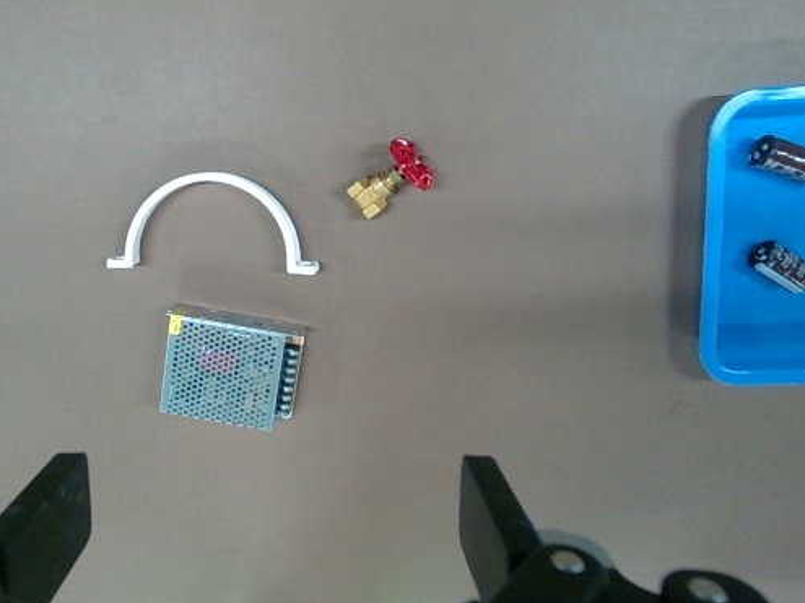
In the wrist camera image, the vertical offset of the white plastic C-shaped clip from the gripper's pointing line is 1.3 cm up.
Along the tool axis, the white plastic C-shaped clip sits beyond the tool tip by 42.0 cm.
